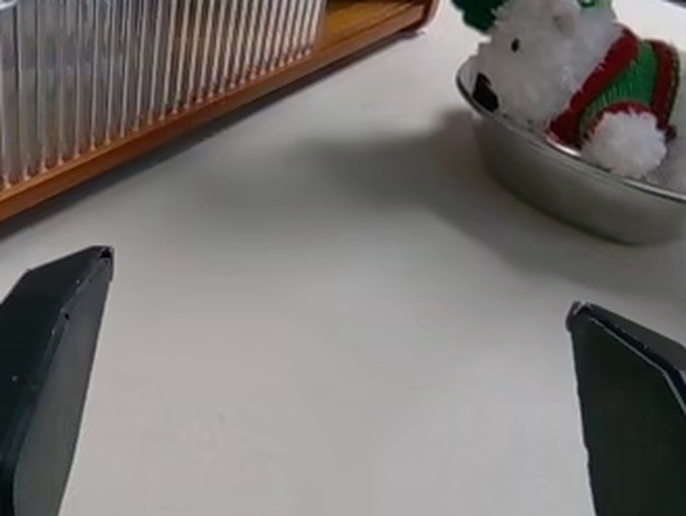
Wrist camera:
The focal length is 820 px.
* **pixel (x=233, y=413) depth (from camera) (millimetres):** 238
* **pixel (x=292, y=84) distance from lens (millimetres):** 415
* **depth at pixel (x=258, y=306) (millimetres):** 278
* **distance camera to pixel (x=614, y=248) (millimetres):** 358
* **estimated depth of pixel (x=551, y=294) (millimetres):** 322
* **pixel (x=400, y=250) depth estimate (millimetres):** 323
